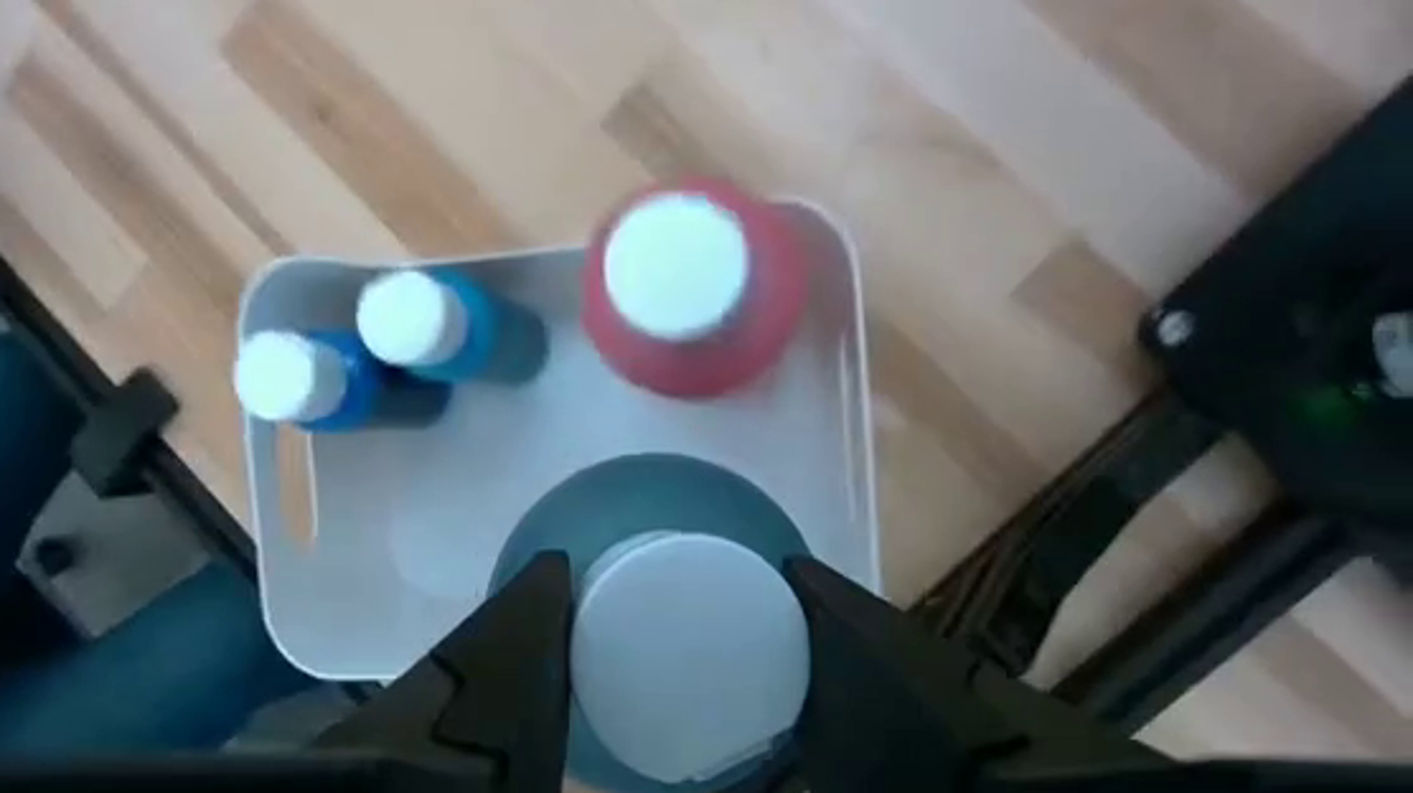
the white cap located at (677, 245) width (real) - 2.7 centimetres
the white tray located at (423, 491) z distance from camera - 34.8 centimetres
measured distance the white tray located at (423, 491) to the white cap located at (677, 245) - 22.1 centimetres
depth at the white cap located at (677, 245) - 15.4 centimetres
